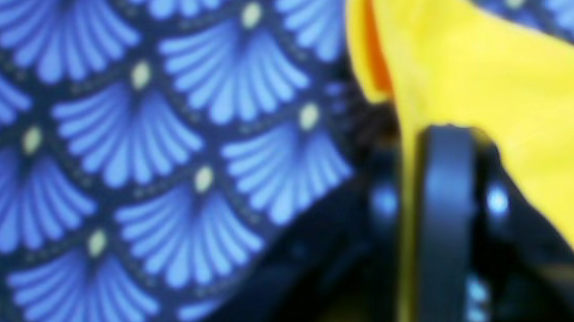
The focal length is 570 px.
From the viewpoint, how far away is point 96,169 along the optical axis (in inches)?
5.71

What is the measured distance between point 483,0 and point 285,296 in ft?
0.292

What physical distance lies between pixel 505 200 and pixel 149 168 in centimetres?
8.6

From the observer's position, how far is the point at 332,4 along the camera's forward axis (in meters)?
0.136

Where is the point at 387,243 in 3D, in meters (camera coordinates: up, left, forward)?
(-0.014, -0.017, 0.095)

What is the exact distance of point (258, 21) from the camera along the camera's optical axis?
13.9 cm

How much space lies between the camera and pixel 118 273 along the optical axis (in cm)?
14.4

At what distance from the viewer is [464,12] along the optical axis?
122 mm

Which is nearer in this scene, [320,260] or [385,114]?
[320,260]

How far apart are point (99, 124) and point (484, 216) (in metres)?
0.094

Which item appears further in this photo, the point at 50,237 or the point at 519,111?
the point at 50,237

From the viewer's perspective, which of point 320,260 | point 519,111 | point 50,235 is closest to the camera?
point 320,260

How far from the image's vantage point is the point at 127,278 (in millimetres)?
144

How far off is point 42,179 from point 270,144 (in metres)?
0.053

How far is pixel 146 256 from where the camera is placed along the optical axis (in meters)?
0.143

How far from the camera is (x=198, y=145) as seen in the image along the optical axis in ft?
0.461

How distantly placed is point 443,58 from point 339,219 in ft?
0.158

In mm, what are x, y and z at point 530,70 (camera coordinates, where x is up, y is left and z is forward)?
(20, -53, 117)

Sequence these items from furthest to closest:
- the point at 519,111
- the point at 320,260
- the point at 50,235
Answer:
the point at 50,235, the point at 519,111, the point at 320,260

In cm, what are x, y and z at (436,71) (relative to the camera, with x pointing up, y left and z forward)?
(1.9, -3.2, 11.8)

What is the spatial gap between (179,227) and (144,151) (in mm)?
20

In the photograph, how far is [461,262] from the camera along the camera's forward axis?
0.304 ft

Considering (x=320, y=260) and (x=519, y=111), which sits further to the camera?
(x=519, y=111)
